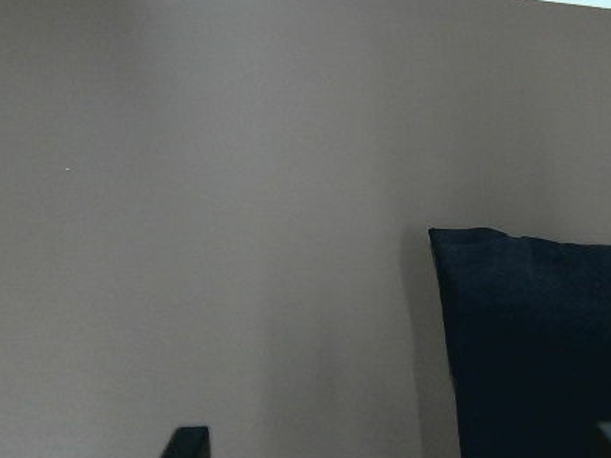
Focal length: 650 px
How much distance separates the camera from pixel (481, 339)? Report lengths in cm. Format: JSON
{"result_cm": 31}
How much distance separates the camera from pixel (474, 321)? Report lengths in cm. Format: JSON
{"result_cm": 31}
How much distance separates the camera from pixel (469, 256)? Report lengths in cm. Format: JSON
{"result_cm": 32}
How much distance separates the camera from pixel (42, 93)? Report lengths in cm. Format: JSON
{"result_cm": 32}
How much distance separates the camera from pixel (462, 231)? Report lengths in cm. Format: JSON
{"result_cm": 33}
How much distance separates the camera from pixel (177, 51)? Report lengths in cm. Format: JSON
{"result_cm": 34}
